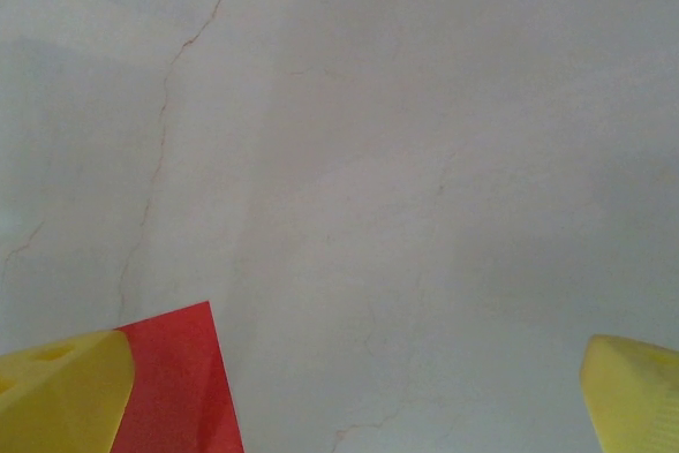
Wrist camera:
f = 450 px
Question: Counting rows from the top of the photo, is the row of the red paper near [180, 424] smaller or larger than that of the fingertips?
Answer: larger

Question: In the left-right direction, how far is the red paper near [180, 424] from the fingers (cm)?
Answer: 10 cm left

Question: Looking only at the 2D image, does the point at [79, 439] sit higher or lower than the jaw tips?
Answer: lower

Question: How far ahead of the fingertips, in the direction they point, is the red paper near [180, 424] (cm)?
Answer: roughly 10 cm

